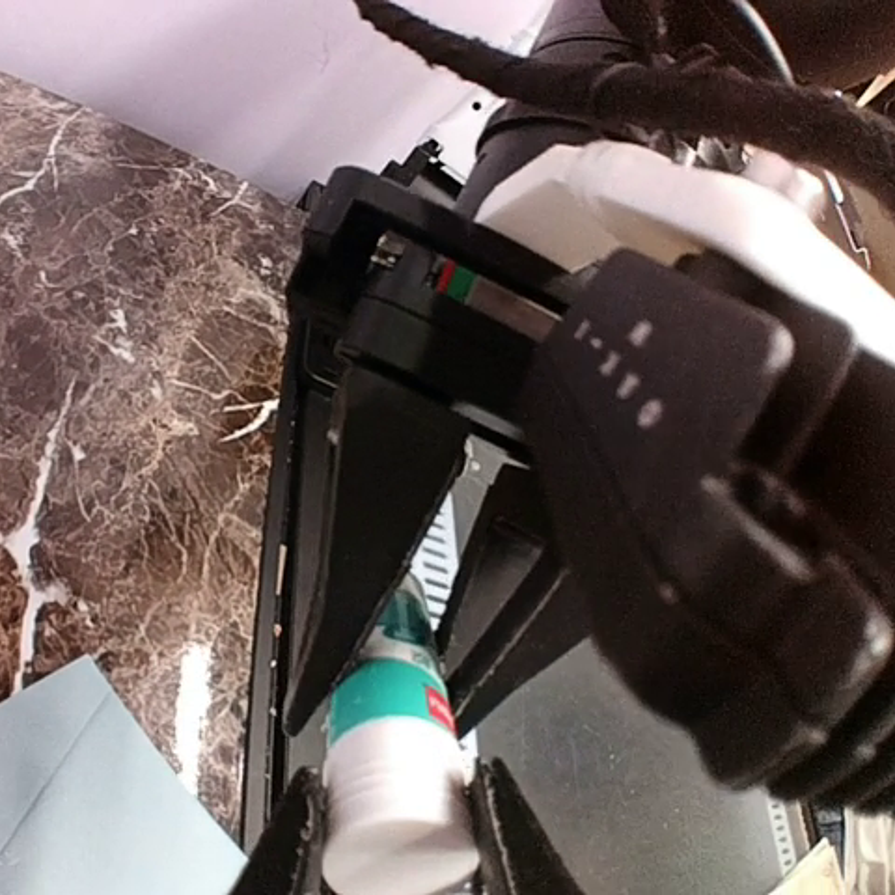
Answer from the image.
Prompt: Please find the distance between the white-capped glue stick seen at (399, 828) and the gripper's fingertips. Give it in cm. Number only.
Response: 1.5

